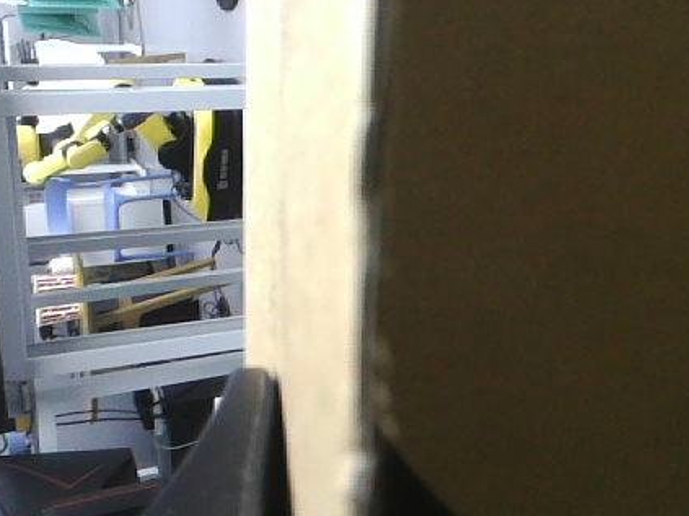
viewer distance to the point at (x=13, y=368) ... 167.7 centimeters.
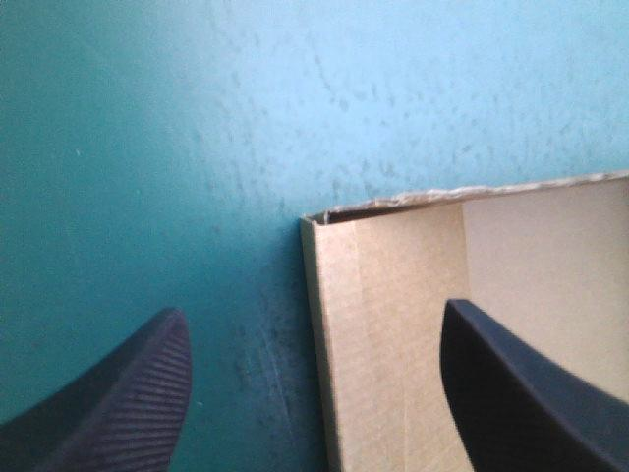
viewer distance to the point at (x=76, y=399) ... 7.8 centimeters.
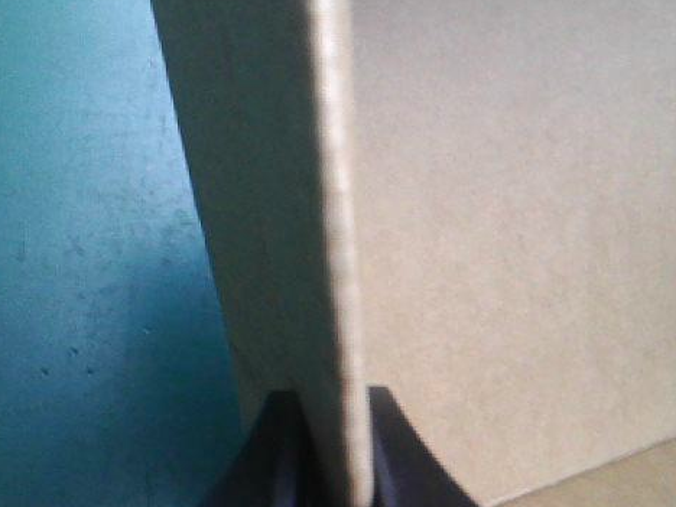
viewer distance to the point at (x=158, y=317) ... 30.3 centimeters.
